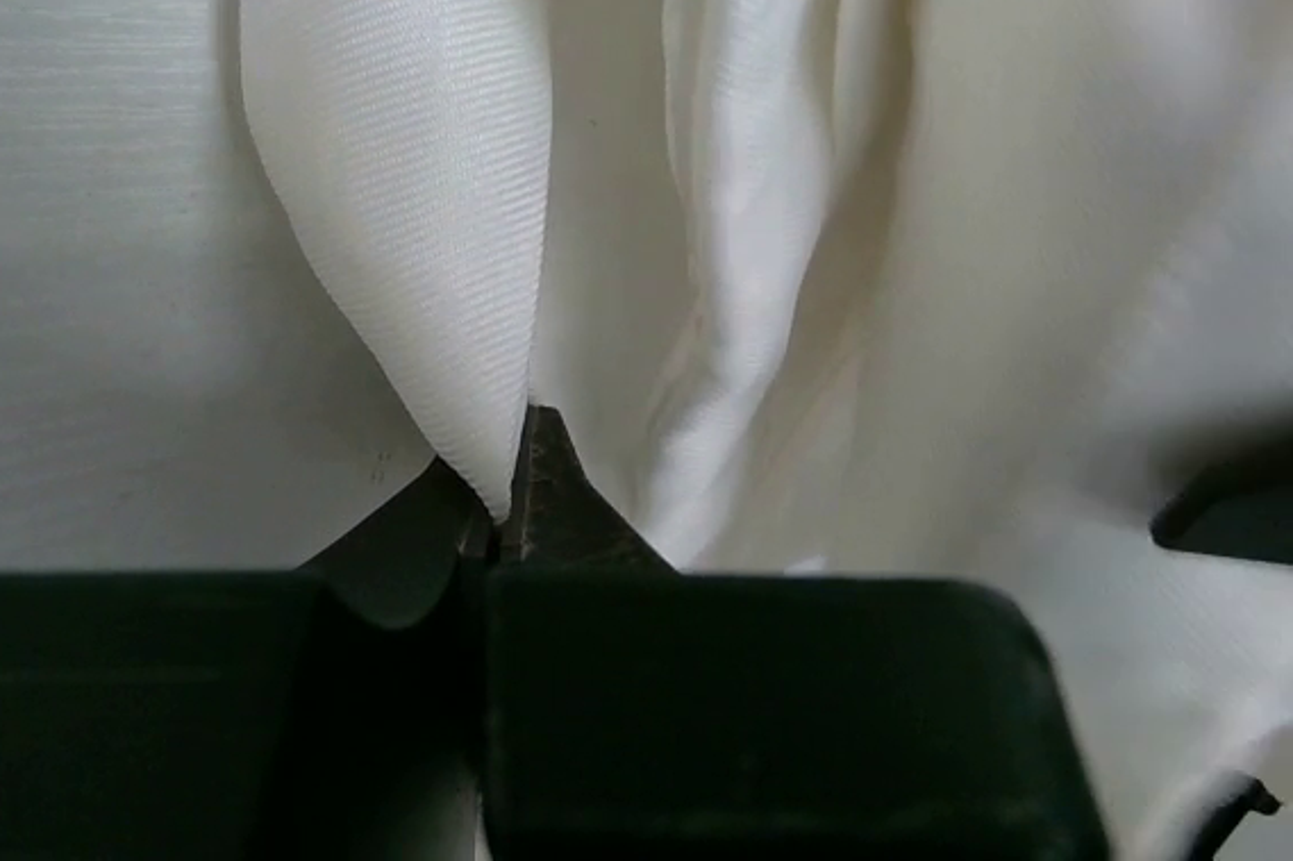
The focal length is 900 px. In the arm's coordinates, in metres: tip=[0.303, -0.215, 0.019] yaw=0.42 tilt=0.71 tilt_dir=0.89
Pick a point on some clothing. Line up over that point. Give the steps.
Clothing: at (407, 112)
Where the gripper would land: (495, 406)
Offset right in the picture ≈ -0.016 m
Offset up in the picture ≈ 0.059 m
Picture right, in the arm's axes = (cos(yaw), sin(yaw)) = (cos(0.42), sin(0.42)) = (0.913, 0.408)
Picture up, in the arm's axes = (-sin(yaw), cos(yaw)) = (-0.408, 0.913)
Move = offset right × picture right + offset up × picture up = -0.016 × (0.913, 0.408) + 0.059 × (-0.408, 0.913) = (-0.039, 0.047) m
New position = tip + move = (0.303, -0.215) + (-0.039, 0.047) = (0.264, -0.168) m
Distance to move = √((-0.039)² + 0.047²) = 0.061 m
Lined up already (within 0.02 m)? 0.061 ≥ 0.02, so no
